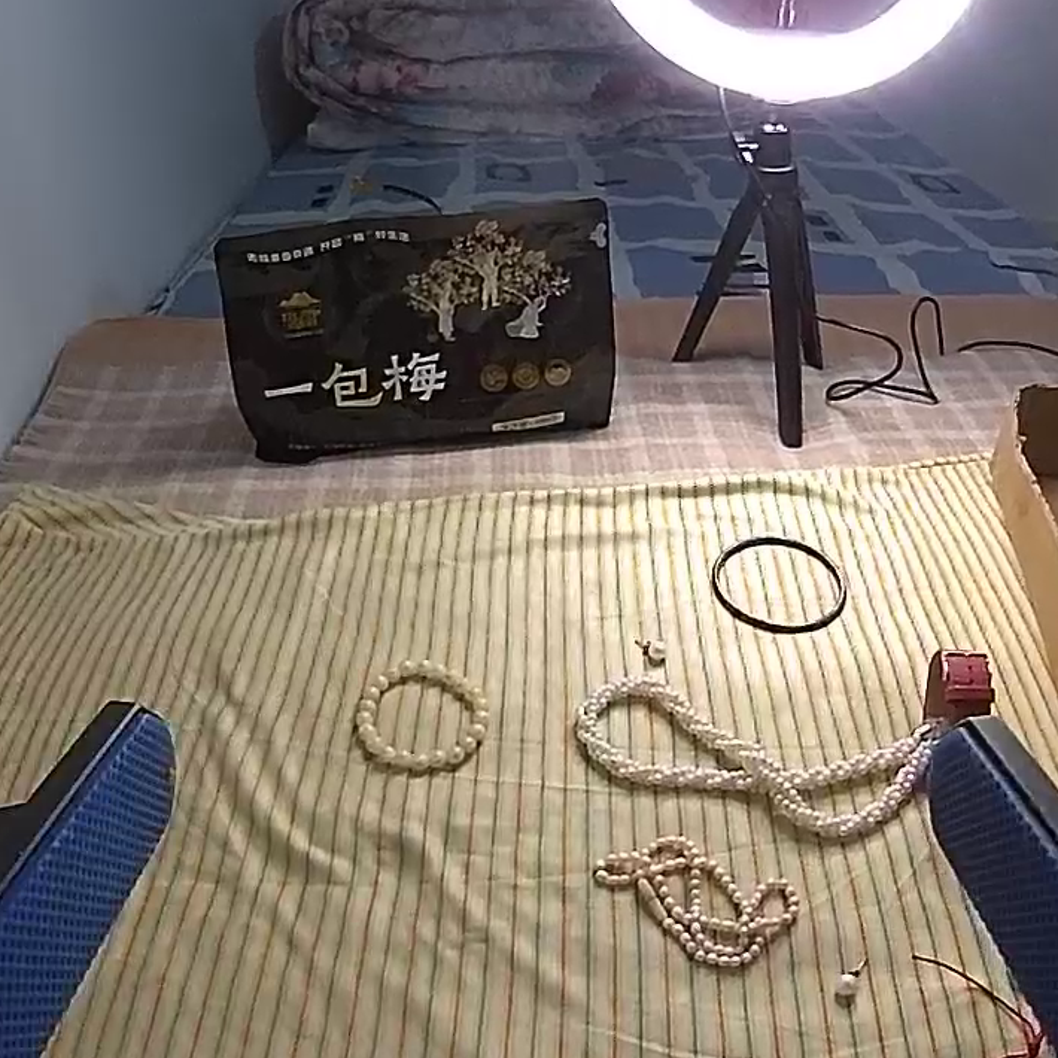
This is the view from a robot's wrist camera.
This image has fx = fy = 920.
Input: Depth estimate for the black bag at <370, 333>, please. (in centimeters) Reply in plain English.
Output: Roughly 54.5 centimetres.
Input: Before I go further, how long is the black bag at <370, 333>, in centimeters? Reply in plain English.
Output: 23.7 centimetres or so.
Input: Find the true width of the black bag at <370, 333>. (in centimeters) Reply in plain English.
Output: Just about 14.0 centimetres.
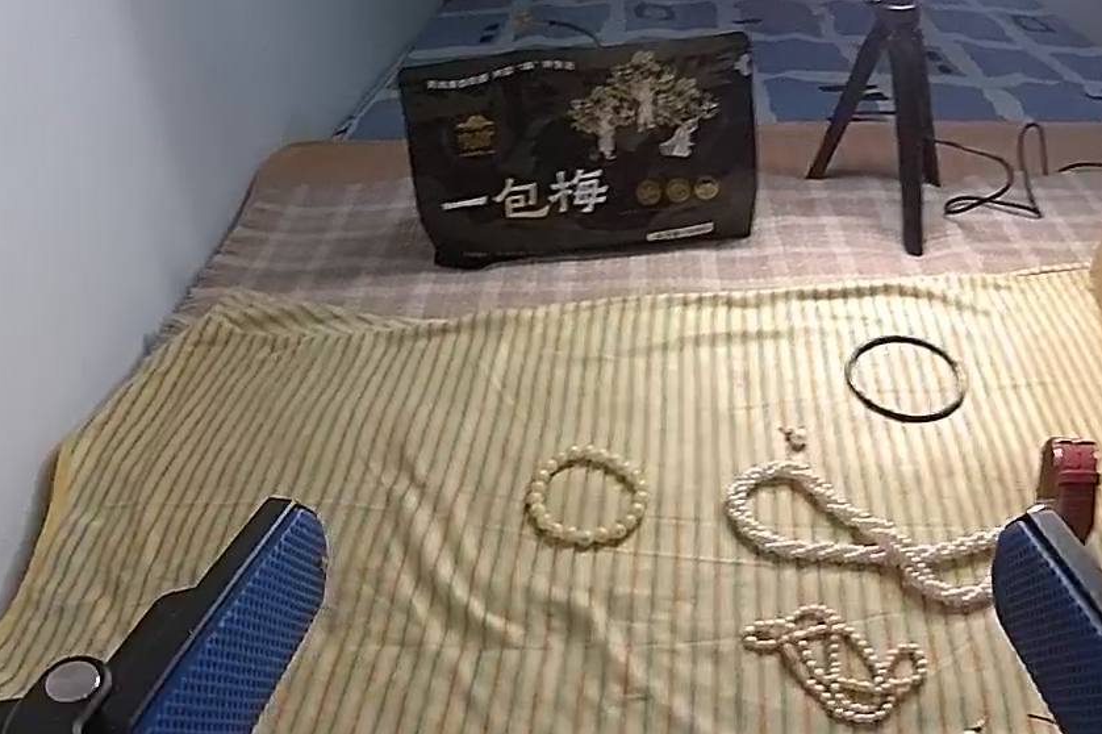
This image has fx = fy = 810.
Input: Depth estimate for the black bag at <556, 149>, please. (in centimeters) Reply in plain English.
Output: Roughly 54.0 centimetres.
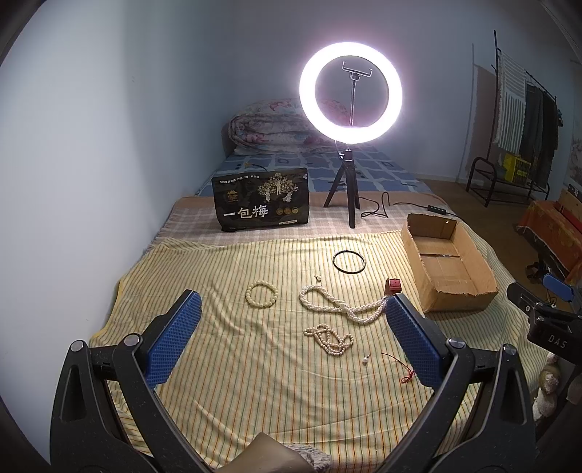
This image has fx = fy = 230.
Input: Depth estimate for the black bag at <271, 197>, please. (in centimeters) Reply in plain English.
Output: Roughly 55.4 centimetres.
